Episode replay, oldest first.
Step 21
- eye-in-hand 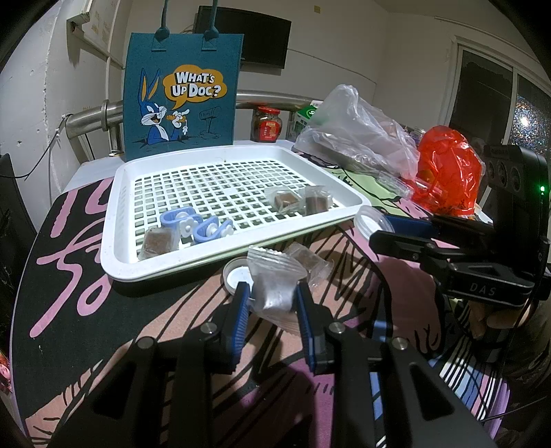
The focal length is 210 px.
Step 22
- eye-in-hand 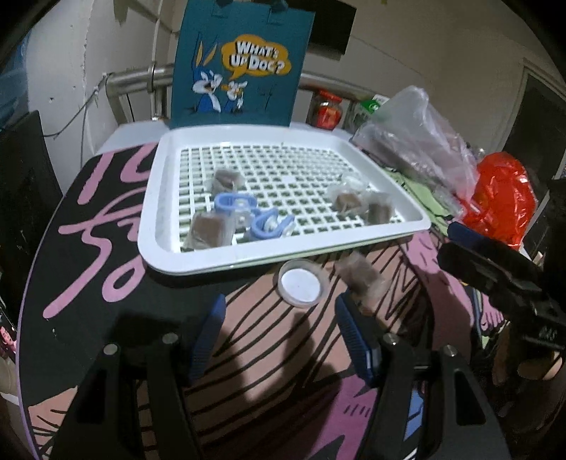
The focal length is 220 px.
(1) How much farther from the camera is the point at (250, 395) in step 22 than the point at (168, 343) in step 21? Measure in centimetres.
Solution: 4.0 centimetres
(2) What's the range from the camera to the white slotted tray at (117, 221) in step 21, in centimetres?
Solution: ~17.1 centimetres
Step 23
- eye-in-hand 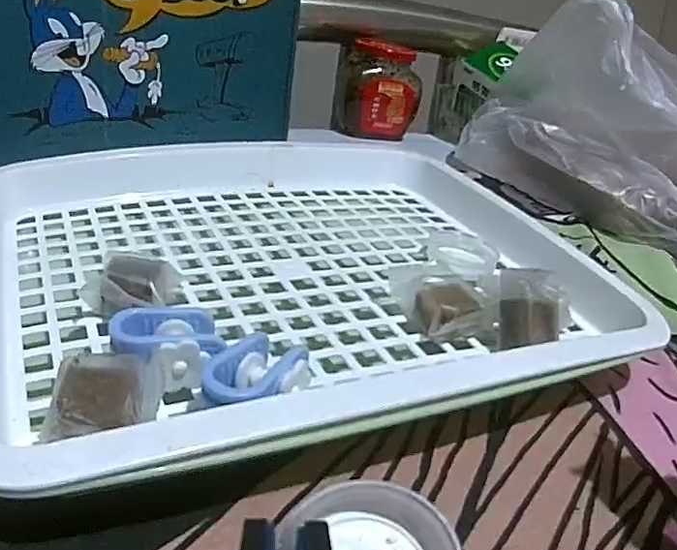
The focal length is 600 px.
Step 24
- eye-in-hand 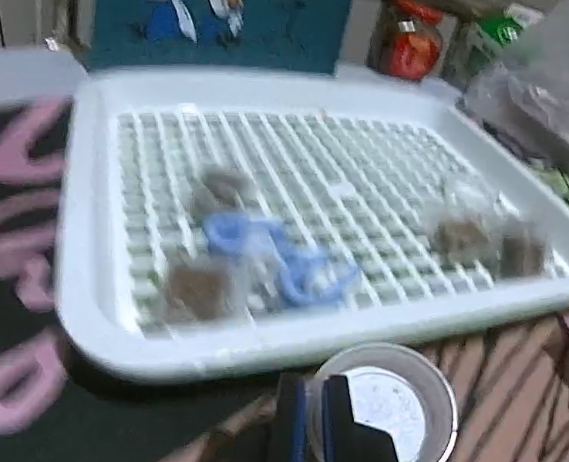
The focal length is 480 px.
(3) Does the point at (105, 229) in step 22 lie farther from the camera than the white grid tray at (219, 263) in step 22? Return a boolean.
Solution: True
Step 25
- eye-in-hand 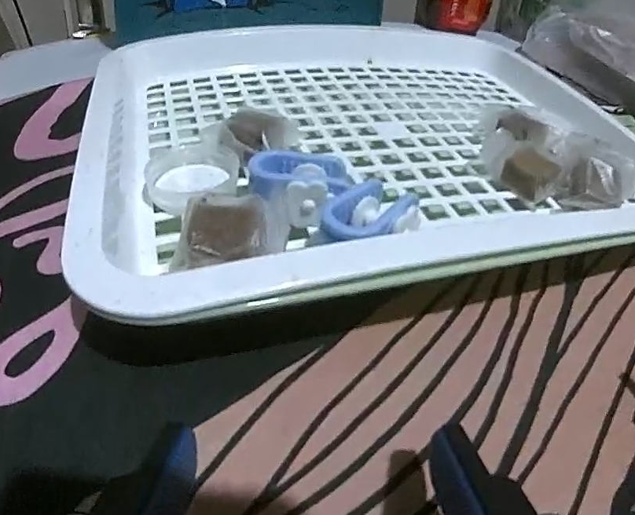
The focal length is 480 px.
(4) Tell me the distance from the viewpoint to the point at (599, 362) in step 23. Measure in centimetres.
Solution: ~22.8 centimetres
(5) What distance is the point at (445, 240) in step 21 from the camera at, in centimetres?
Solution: ~15.4 centimetres
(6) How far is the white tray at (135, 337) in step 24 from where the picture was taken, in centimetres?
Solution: ~14.8 centimetres
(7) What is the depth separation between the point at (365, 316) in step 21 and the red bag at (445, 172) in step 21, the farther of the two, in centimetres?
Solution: ~17.2 centimetres
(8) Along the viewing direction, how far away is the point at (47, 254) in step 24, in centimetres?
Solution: ~21.7 centimetres
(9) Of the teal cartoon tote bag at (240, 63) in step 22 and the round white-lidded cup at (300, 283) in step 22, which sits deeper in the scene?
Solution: The teal cartoon tote bag
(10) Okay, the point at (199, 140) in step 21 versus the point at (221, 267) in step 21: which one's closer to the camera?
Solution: The point at (221, 267) in step 21
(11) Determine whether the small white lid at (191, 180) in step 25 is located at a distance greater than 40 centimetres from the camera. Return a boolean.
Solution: False
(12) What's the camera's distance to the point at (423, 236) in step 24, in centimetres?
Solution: ~27.3 centimetres
